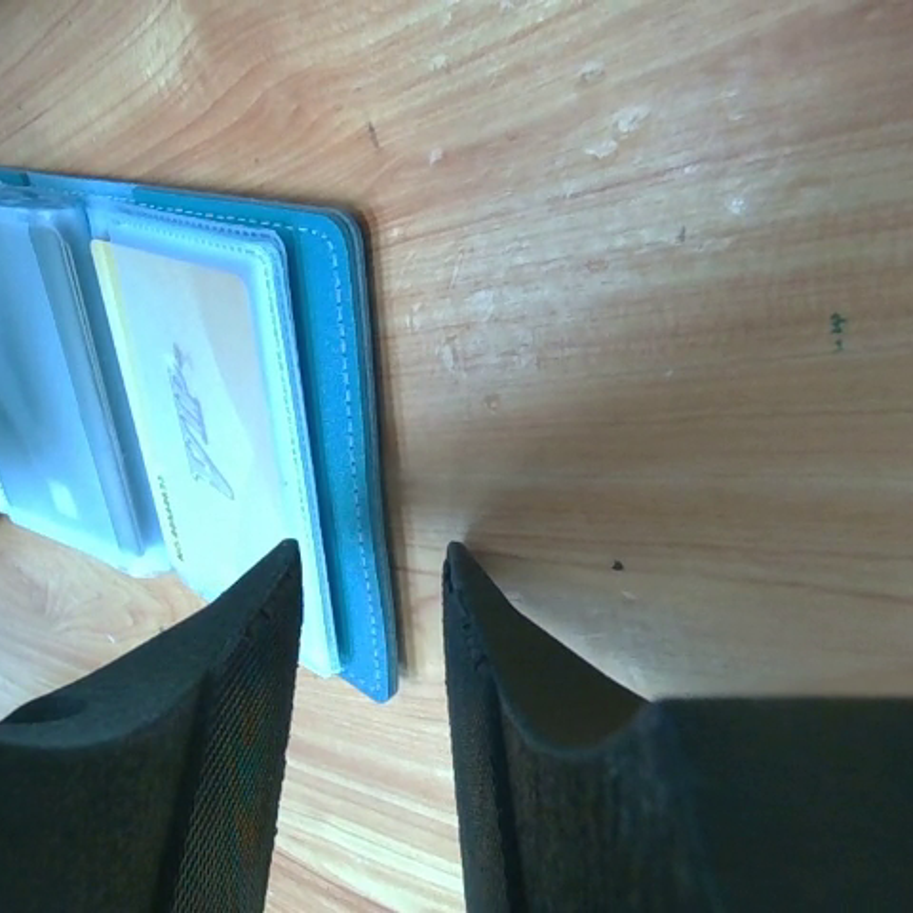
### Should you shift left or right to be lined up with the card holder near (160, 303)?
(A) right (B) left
(B) left

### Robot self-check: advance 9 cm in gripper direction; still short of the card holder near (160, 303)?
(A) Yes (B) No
(B) No

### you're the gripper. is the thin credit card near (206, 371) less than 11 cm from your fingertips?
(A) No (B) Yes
(B) Yes

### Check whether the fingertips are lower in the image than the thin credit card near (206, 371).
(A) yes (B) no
(A) yes

